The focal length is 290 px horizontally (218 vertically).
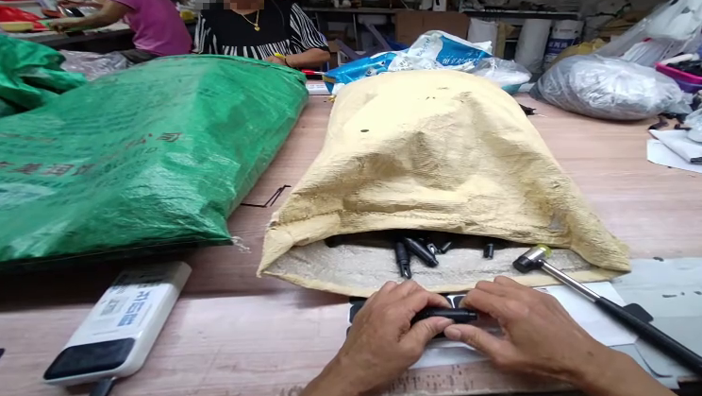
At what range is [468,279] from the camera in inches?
14.66

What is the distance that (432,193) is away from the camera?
0.419 metres

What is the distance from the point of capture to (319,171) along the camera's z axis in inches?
14.98

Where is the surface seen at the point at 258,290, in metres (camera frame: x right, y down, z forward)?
(-0.110, 0.152, 0.417)

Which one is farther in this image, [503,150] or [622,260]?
[503,150]

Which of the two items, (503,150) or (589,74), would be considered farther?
(589,74)

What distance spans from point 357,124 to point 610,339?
1.532 feet

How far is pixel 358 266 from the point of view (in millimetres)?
419

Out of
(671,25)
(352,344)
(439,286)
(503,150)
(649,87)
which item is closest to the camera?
(352,344)

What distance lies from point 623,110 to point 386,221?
851 mm

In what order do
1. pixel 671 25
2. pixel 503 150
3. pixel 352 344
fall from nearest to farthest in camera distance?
pixel 352 344
pixel 503 150
pixel 671 25

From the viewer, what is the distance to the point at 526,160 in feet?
1.324

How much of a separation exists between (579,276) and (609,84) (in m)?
0.779

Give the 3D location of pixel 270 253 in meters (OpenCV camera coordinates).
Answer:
(-0.082, 0.077, 0.350)

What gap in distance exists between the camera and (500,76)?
0.875 meters

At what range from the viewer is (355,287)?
0.382 m

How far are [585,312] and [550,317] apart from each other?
0.116m

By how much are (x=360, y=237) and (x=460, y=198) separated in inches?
6.58

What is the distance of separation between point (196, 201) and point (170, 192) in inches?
1.33

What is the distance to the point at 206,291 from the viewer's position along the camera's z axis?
42.4 centimetres

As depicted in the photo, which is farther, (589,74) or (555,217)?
(589,74)

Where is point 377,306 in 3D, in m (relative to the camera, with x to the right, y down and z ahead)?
(0.030, 0.145, 0.311)

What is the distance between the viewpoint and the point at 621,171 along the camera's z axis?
539 millimetres
